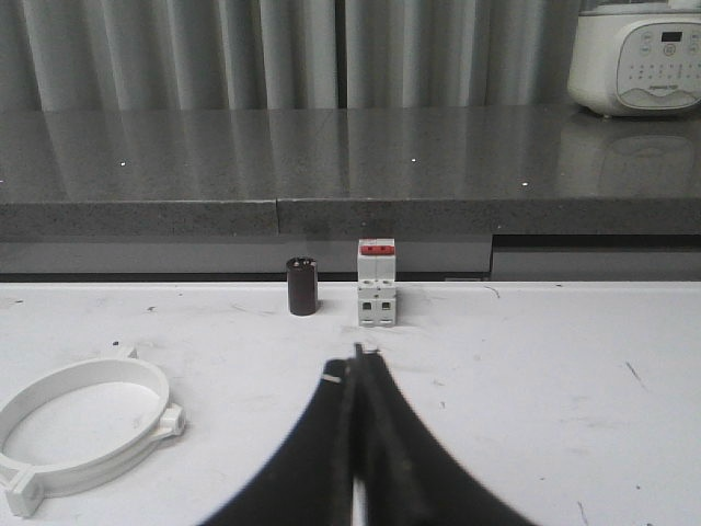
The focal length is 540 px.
Q1. what is the distance from camera to the spot at pixel column 482, row 90 minus the distance to the spot at pixel column 241, row 321
A1. ~63 centimetres

